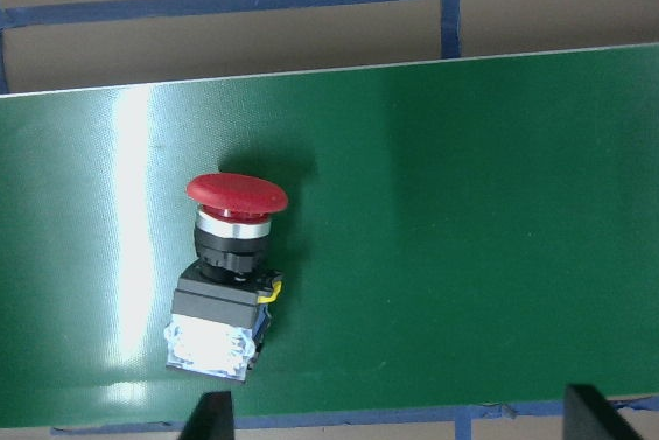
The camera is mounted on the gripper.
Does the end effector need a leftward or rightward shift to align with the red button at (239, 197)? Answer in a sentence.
Relative to my fingers, the red button at (239, 197) is on my left.

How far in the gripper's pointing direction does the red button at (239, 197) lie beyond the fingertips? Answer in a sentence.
For the fingertips to be even with the red button at (239, 197), the arm must advance 49 mm.

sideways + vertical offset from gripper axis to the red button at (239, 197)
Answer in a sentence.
It's 55 mm left and 55 mm up in the gripper's frame.

